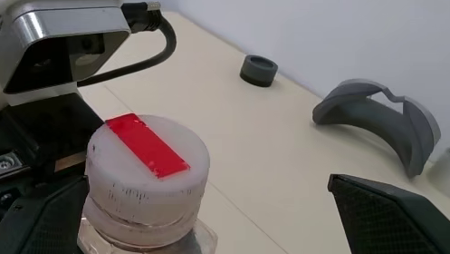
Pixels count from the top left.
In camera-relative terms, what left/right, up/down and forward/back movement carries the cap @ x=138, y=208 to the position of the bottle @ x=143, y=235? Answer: Right by 0.1 cm, then down by 1.0 cm, then forward by 0.7 cm.
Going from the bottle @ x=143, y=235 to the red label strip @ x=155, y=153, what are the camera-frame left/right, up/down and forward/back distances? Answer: Right by 0.4 cm, then up by 2.6 cm, then forward by 0.2 cm.
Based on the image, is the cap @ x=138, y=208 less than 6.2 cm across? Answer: Yes.
